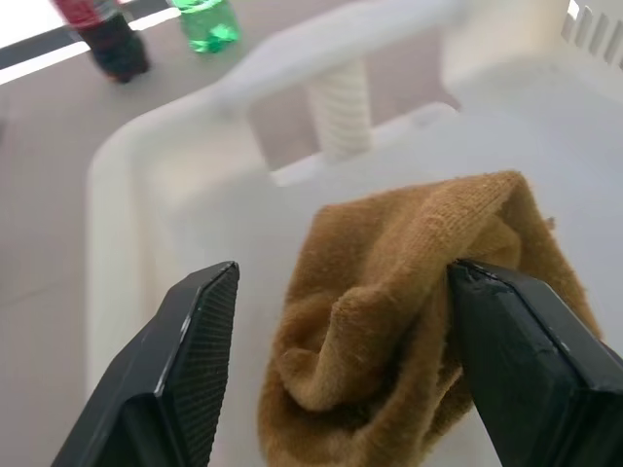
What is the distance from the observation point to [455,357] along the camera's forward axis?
0.086m

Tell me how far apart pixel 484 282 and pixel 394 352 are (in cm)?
2.5

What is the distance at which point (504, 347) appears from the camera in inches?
2.68

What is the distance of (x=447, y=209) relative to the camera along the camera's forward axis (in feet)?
0.285

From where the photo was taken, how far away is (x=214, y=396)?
7.6 centimetres

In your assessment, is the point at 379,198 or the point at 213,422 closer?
the point at 213,422

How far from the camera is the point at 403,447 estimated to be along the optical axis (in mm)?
81

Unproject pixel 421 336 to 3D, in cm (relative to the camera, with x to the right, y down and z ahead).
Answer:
(2.6, 2.3, 8.4)

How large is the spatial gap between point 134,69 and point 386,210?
422 millimetres

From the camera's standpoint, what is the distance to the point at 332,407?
3.60 inches

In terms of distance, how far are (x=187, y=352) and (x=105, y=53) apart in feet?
1.474

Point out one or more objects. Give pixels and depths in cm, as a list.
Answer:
- mustard sock (409,311): 8.2 cm

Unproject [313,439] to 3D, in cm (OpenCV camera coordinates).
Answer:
(0.2, 5.3, 9.8)

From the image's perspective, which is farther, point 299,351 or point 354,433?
point 299,351

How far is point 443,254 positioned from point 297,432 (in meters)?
0.060

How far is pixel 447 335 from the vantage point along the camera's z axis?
3.37 inches

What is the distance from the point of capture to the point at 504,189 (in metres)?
0.090

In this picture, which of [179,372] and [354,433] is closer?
[179,372]
